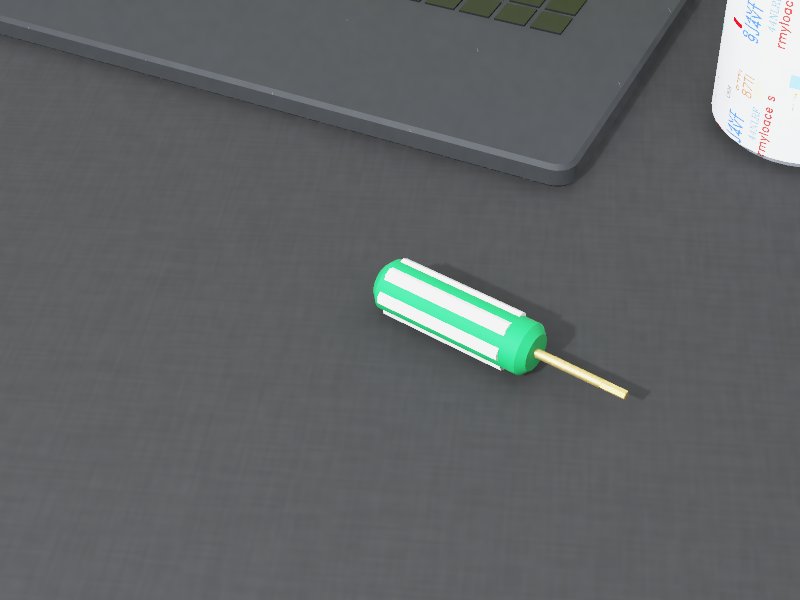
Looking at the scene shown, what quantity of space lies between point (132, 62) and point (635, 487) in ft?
1.107

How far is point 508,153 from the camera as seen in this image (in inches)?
22.46

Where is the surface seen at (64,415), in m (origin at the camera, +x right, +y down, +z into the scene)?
(-0.122, 0.042, 0.481)

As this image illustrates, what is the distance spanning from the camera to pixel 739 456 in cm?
45.7

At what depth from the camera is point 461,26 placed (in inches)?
25.47

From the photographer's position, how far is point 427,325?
49.3 centimetres

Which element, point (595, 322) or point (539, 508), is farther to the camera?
point (595, 322)

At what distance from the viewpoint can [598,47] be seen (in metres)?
0.629

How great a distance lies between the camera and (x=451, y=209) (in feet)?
1.843

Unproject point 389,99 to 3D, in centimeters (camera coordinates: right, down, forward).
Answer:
(-0.5, -9.1, 60.3)

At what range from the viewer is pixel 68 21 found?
0.662m

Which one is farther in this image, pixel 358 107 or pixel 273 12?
pixel 273 12

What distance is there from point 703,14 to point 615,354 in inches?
9.92

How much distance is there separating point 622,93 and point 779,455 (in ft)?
0.689

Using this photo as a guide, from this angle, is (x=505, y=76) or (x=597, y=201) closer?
(x=597, y=201)

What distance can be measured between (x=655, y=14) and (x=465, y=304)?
9.43 inches

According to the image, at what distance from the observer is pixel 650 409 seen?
18.68 inches
